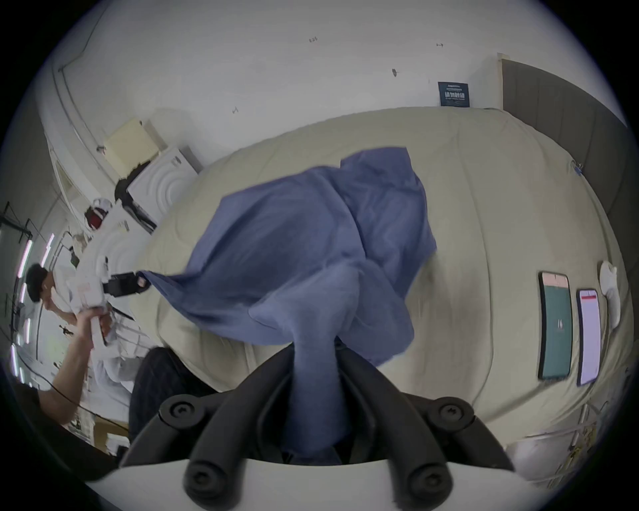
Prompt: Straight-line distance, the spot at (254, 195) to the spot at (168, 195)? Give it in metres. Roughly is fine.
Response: 1.11 metres

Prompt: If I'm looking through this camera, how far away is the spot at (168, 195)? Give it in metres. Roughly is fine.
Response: 1.06 metres

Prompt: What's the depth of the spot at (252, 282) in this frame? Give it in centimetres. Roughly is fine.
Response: 34 centimetres

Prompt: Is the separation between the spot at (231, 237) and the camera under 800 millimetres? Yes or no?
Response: yes

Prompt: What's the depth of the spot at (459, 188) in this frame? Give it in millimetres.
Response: 291 millimetres

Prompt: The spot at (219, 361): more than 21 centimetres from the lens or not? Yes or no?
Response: yes

